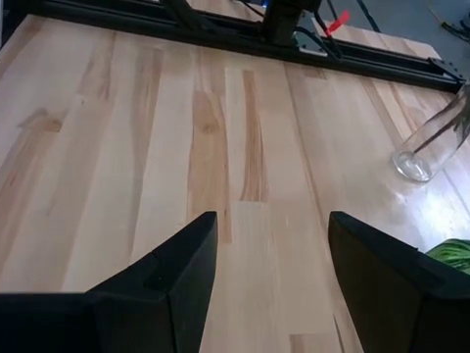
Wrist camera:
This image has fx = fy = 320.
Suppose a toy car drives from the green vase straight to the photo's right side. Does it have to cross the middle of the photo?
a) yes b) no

b

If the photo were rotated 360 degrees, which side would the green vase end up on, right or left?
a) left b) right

b

